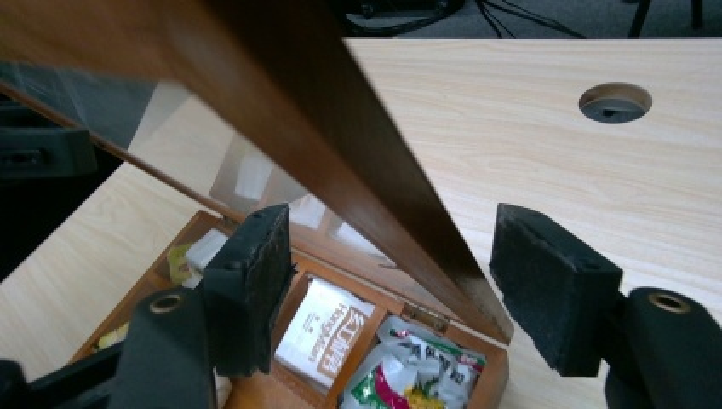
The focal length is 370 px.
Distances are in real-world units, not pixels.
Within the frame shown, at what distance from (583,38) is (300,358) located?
56.68 inches

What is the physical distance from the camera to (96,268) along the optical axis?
0.399 metres

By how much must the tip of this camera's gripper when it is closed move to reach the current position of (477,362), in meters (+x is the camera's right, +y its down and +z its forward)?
(0.049, 0.071, 0.068)

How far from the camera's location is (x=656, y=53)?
1.022 ft

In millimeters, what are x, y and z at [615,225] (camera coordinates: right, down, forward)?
(167, 14, 240)

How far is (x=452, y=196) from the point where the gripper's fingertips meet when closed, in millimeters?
196

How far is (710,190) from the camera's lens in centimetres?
23.2

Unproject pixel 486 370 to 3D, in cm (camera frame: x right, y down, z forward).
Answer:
(5.8, 7.7, 17.0)

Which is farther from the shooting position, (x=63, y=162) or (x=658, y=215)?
(x=658, y=215)

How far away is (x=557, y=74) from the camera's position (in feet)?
1.104

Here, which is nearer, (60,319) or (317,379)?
(317,379)

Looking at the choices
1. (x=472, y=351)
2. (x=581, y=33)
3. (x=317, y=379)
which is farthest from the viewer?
(x=581, y=33)

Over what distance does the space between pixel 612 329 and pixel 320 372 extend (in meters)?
0.173

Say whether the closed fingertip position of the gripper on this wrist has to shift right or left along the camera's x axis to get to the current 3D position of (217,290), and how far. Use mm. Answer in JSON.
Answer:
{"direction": "left", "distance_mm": 35}

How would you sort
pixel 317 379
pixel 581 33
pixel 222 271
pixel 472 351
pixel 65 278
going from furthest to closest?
pixel 581 33 → pixel 65 278 → pixel 317 379 → pixel 472 351 → pixel 222 271

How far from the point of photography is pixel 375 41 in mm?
479

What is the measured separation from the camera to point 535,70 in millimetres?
348

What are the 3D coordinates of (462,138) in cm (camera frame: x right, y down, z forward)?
(9.1, -5.8, 32.9)

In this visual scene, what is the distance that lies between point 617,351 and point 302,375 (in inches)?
7.14

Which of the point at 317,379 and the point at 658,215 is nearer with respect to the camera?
the point at 317,379

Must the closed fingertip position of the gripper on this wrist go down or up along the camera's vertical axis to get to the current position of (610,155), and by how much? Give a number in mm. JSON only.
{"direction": "up", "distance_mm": 42}

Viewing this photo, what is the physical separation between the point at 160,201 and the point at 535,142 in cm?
40.1

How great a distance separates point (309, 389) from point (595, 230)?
8.06 inches

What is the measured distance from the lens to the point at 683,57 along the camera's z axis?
300mm

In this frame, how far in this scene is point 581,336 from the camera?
6.9cm

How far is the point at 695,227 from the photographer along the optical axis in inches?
8.78

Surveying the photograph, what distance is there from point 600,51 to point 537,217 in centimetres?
33.4
